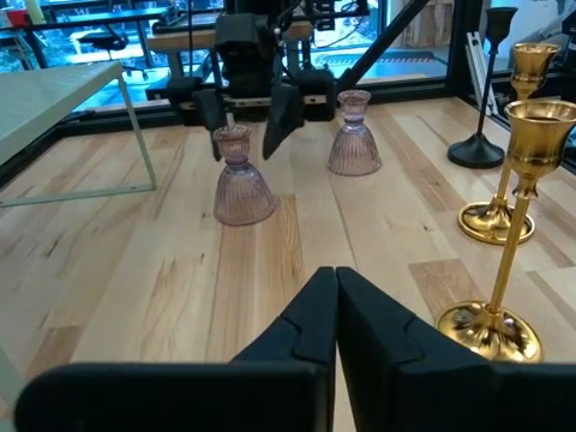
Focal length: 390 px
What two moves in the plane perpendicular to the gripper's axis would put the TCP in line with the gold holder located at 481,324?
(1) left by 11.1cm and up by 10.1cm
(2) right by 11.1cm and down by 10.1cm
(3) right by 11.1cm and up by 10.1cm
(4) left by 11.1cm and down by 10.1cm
(2) right by 11.1cm and down by 10.1cm

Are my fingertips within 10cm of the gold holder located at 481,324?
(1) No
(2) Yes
(1) No

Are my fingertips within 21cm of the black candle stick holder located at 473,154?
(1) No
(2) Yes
(1) No

